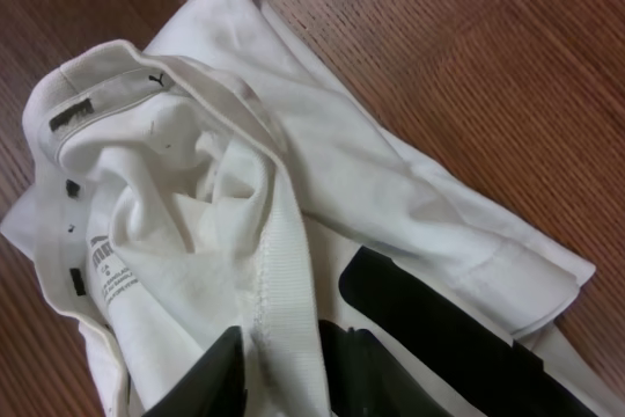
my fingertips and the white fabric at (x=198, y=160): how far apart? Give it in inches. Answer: 2.6in
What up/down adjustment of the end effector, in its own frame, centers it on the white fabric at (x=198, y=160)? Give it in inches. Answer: up by 1.4in
